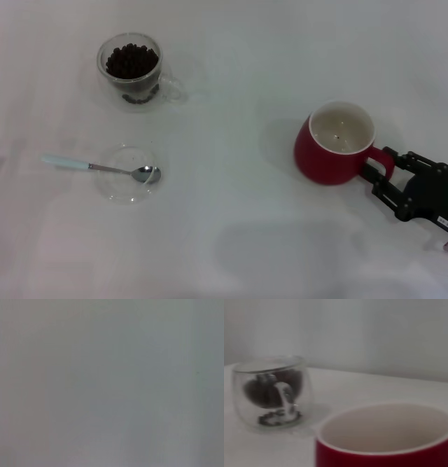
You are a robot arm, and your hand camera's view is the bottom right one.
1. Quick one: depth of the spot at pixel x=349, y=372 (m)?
About 0.734 metres.
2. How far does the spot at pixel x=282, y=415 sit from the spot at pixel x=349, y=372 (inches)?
About 11.5 inches.
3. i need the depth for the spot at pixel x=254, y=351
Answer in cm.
About 93.7 centimetres.
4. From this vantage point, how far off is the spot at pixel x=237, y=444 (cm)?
About 46.3 centimetres.
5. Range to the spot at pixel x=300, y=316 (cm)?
About 79.5 centimetres.
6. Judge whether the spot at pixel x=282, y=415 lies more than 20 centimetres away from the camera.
Yes.
